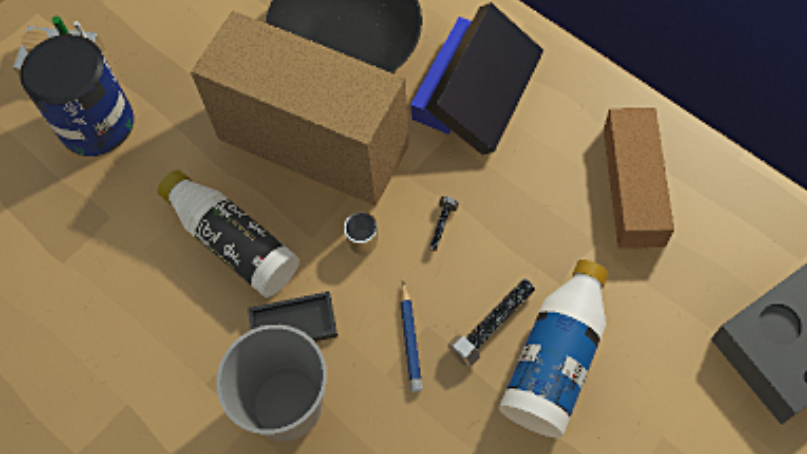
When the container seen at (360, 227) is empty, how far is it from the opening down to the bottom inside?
3.2 centimetres

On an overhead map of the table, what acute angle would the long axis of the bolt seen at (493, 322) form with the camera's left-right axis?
45 deg

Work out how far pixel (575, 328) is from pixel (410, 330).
14.9 centimetres

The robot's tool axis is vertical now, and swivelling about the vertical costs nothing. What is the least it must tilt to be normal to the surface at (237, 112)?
90 deg

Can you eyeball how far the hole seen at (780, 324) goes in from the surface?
0.8 centimetres

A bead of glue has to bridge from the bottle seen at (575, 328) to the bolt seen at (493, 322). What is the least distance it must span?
1.7 centimetres

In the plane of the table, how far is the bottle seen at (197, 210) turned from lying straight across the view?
41 deg

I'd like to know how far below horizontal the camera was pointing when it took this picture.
67 deg

